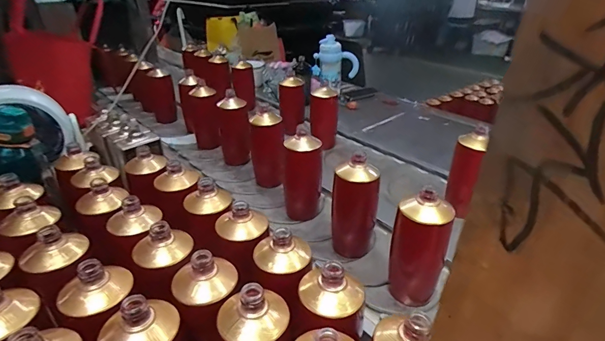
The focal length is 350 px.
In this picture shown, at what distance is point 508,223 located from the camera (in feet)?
0.282

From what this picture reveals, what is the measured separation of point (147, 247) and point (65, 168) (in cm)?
31.7

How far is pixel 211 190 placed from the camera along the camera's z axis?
1.847ft

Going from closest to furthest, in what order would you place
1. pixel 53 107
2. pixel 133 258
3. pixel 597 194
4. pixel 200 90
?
pixel 597 194 → pixel 133 258 → pixel 53 107 → pixel 200 90

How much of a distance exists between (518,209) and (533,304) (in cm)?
2.5

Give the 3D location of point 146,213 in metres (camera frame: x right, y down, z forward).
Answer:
(-0.230, 0.063, 0.522)

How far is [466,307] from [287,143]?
608 millimetres

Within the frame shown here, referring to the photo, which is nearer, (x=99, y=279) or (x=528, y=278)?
(x=528, y=278)

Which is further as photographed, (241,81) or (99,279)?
(241,81)

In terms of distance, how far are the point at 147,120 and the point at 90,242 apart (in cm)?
77.6

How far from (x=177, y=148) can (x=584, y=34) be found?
103.9 centimetres

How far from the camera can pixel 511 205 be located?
0.084 metres

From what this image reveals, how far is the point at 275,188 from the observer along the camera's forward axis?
0.863 metres

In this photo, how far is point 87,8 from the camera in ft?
3.251

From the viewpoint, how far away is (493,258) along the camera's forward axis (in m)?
0.092

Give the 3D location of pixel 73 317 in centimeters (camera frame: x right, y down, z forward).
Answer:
(-24.3, 15.6, 37.7)

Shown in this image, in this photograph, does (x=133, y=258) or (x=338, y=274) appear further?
(x=133, y=258)

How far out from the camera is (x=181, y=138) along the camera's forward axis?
1.108m

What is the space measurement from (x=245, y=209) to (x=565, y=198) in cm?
46.0

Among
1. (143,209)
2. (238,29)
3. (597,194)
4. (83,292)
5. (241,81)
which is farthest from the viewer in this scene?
(238,29)

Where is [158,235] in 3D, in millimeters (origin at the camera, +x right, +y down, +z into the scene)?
(-186, 84, 459)

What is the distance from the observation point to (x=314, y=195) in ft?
2.526

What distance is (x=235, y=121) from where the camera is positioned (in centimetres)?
94.5
